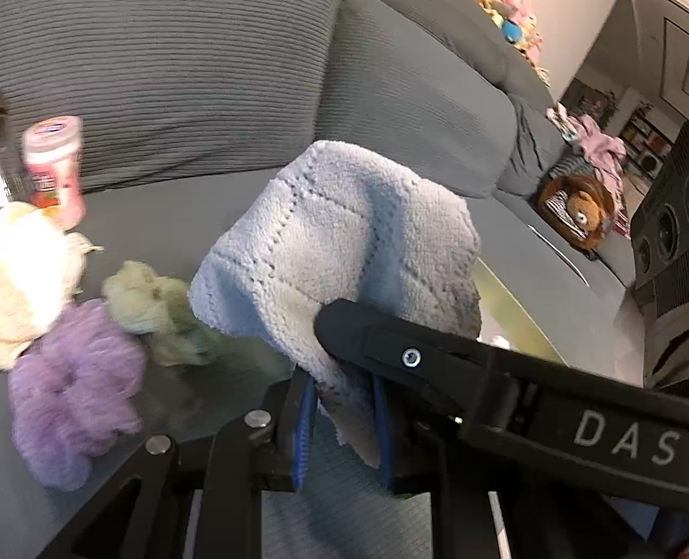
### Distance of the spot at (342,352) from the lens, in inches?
About 3.6 inches.

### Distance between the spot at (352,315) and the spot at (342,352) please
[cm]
~1.1 centimeters

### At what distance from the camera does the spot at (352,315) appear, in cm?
9.3 centimeters from the camera.

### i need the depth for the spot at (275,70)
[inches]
Somewhere near 13.6 inches.

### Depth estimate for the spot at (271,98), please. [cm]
The camera is 36.6 centimeters from the spot at (271,98).

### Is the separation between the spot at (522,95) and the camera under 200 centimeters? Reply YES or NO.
YES

